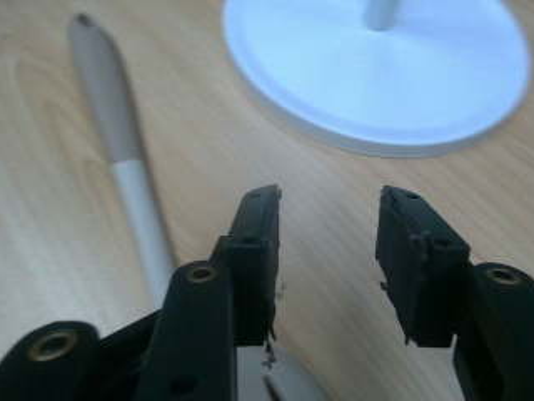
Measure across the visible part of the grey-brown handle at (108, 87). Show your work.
Real size ≈ 2.3 cm
Opposite edges: (88, 95), (127, 81)
Apparent size = √((127 − 88)² + (95 − 81)²) = 41 px
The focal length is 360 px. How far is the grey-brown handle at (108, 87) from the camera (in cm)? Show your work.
Depth = focal length × real size / apparent size = 360 × 2.3 / 41 = 20.2 cm
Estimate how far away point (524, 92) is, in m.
0.245
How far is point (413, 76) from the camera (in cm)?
22.6
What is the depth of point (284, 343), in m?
0.157
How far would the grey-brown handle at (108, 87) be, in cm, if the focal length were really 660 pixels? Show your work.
Depth = focal length × real size / apparent size = 660 × 2.3 / 41 = 37.0 cm
